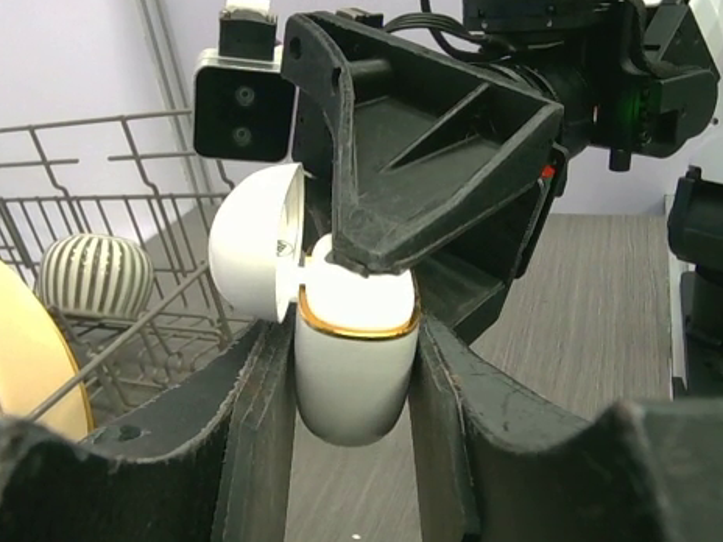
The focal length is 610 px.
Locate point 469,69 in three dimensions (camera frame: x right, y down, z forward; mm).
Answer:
(32, -60, 178)

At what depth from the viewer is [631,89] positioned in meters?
0.267

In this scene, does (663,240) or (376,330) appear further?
(663,240)

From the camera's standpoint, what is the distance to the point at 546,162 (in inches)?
6.69

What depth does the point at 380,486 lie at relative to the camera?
0.434 metres

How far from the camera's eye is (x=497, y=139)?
17.4 centimetres

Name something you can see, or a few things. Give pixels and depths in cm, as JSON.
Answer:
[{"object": "open charging case", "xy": [356, 393], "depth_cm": 11.8}]

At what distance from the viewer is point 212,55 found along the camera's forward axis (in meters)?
0.245

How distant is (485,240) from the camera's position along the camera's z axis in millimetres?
198

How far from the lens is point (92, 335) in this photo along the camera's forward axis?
1.819ft

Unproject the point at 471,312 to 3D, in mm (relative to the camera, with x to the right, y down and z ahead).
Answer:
(33, 12, 183)

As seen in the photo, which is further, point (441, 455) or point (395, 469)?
point (395, 469)

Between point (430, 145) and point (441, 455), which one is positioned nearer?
point (441, 455)

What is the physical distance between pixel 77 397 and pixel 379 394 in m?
0.273

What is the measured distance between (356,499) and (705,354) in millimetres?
300

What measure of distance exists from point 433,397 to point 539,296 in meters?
0.552

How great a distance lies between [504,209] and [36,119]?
0.759m

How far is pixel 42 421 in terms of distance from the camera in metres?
0.329
